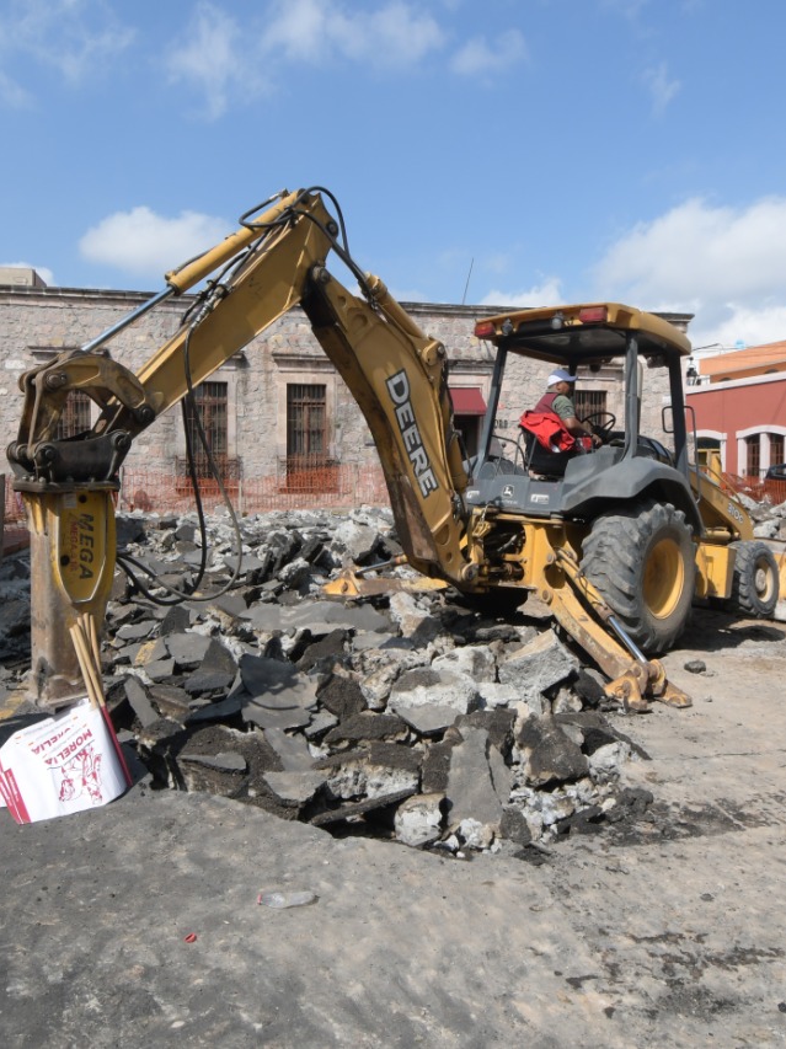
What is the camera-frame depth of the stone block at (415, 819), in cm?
400.0
